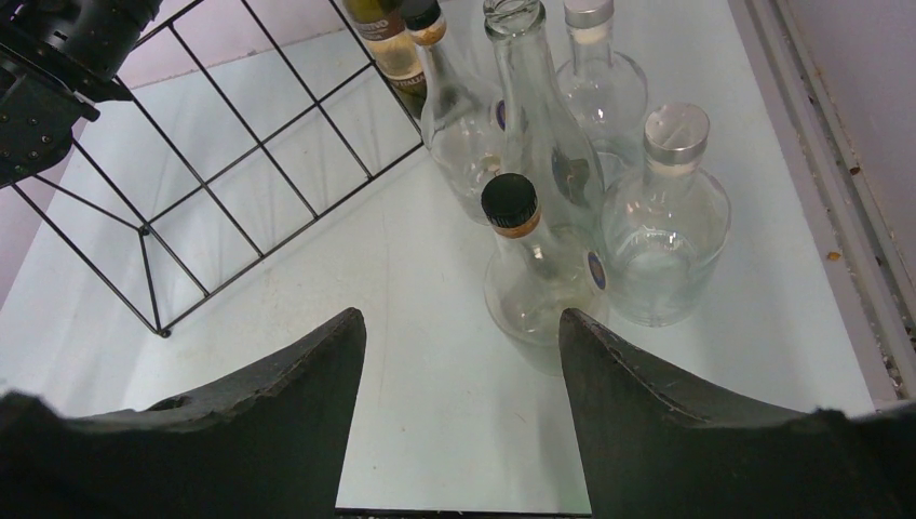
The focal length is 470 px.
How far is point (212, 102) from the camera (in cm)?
78.7
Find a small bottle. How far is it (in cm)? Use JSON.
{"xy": [462, 114], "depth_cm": 39.2}
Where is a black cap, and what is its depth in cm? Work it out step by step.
Position in the image: (510, 195)
Endpoints: (482, 201), (537, 201)
Size in pixels = 537 − 482 = 55 px
Real size ≈ 2.8 cm
Depth = focal length × real size / size in pixels = 470 × 2.8 / 55 = 23.9 cm
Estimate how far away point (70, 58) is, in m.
0.304
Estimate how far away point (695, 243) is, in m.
0.310
